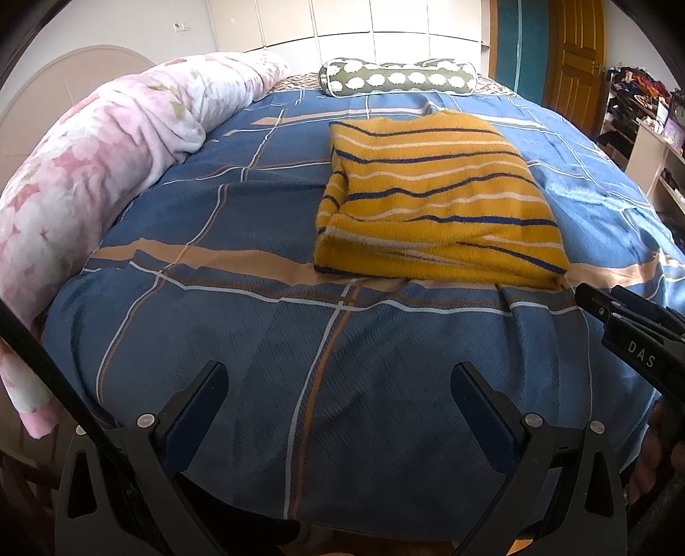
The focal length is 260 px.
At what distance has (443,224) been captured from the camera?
0.157 meters

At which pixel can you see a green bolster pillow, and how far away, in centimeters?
[398,79], 49.3 centimeters

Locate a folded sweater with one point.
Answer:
(433, 201)

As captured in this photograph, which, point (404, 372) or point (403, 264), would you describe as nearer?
point (404, 372)

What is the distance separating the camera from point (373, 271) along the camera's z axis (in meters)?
0.182

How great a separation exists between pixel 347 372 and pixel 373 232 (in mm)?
82

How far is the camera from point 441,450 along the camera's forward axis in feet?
0.371

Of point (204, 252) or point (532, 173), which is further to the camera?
point (532, 173)

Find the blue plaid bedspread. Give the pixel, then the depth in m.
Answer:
(257, 300), 0.184 m

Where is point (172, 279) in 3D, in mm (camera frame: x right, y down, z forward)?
(-153, -7, 204)

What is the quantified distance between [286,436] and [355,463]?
0.132ft

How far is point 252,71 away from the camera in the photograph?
54.6cm

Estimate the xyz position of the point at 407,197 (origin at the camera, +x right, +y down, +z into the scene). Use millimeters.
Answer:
(49, -66, 182)

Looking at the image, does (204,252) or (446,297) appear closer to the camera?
(446,297)

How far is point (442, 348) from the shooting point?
0.148 metres

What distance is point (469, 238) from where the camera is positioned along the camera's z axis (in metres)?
0.161

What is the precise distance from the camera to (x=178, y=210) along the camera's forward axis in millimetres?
275

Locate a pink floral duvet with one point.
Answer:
[99, 150]

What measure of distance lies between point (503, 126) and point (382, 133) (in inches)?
14.01

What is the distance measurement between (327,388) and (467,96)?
0.747 metres

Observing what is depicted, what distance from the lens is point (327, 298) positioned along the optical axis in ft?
0.586
